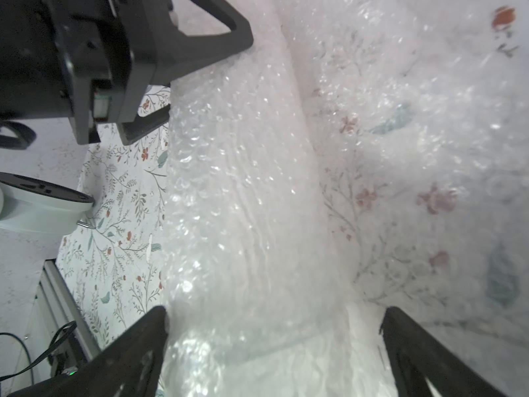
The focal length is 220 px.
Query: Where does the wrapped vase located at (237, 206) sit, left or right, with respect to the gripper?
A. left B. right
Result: A. left
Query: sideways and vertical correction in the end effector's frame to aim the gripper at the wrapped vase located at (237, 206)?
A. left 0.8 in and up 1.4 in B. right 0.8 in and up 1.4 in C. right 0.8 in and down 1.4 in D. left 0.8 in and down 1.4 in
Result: A. left 0.8 in and up 1.4 in
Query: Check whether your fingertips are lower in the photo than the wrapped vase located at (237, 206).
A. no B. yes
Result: B. yes
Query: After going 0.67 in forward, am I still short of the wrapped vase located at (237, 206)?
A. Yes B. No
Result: A. Yes
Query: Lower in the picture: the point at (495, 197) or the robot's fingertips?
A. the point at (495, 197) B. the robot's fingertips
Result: B. the robot's fingertips
